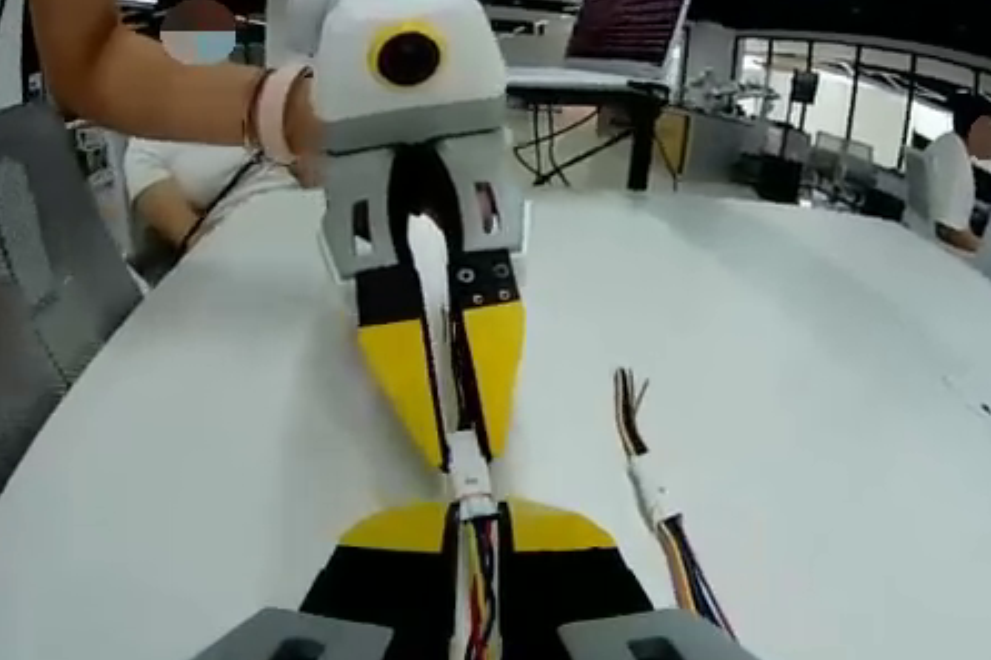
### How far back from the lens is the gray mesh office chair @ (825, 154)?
155 in.

